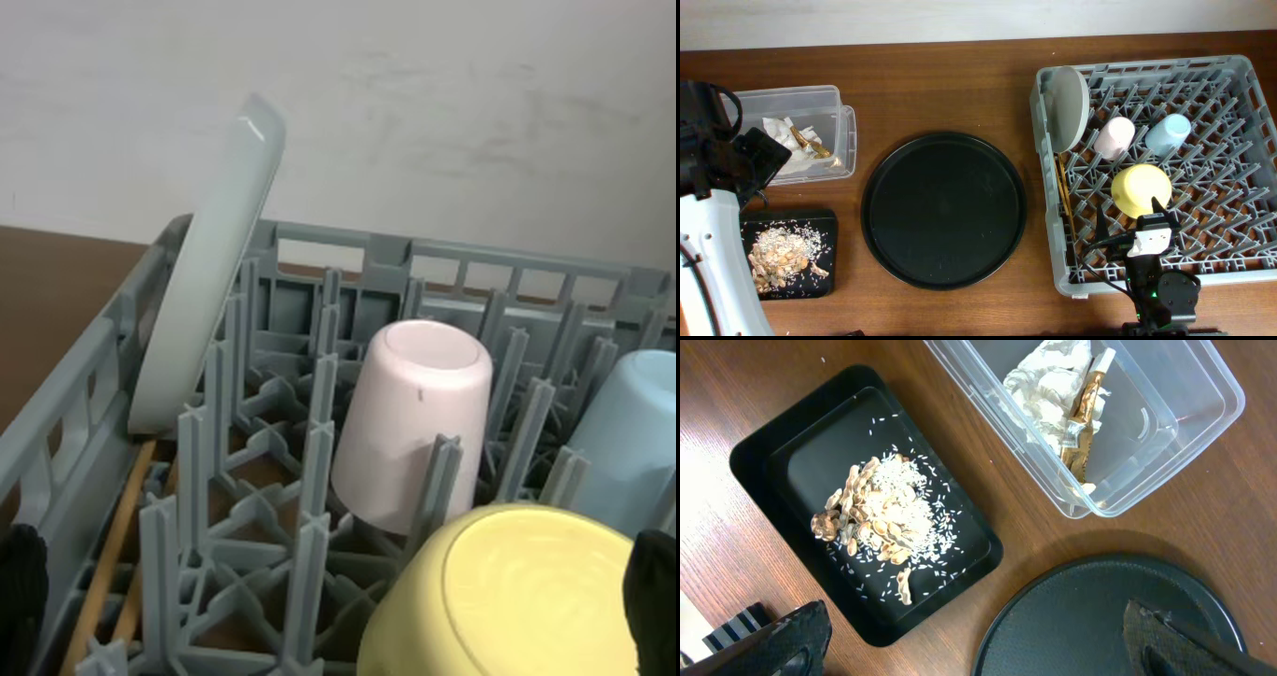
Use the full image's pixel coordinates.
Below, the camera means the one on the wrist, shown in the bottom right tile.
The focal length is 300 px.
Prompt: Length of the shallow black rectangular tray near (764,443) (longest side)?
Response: 282 mm

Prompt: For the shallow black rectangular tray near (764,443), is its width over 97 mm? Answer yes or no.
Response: yes

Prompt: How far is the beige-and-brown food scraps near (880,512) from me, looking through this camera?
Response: 361 mm

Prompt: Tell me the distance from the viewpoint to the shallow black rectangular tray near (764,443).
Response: 339 mm

